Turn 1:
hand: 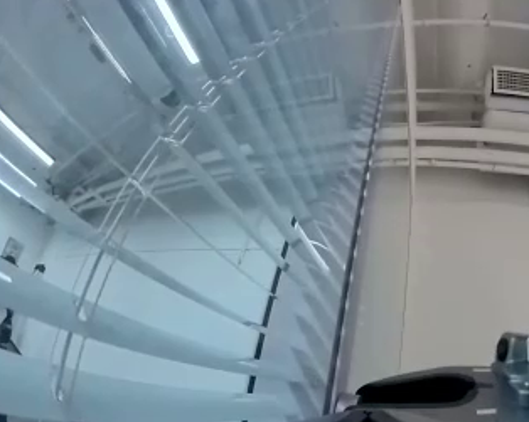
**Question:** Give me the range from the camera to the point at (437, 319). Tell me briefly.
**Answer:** I'd estimate 1.13 m.

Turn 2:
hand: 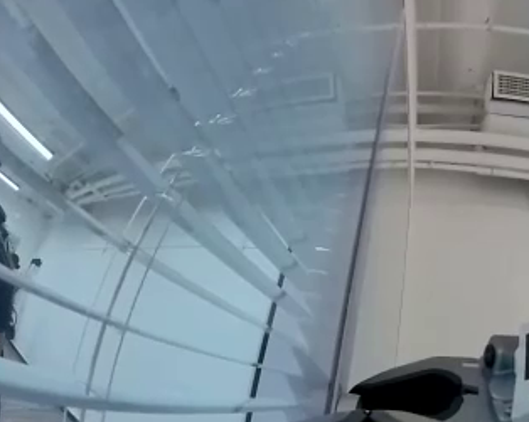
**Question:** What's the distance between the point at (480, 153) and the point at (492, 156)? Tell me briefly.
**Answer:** Roughly 0.09 m.

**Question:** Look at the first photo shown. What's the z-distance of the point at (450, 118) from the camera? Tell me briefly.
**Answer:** Roughly 1.69 m.

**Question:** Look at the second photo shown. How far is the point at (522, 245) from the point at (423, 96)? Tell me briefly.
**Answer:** Approximately 1.38 m.

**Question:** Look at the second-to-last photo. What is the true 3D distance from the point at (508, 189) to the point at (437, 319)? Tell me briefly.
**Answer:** My estimate is 1.37 m.

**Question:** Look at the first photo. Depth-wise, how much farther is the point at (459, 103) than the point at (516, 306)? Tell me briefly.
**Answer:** Around 0.65 m deeper.

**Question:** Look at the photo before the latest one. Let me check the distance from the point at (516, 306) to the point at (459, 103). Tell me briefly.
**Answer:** About 1.60 m apart.

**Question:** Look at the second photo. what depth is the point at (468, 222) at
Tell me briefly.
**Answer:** Estimated at 1.46 m.

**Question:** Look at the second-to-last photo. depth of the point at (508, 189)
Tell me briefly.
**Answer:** About 1.49 m from the camera.

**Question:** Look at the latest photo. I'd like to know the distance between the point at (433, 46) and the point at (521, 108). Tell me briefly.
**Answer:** About 0.85 m apart.

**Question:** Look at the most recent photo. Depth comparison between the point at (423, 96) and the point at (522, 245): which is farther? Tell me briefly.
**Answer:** The point at (423, 96), I'd say.

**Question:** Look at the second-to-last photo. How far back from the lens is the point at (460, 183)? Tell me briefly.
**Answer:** Maybe 1.70 m.

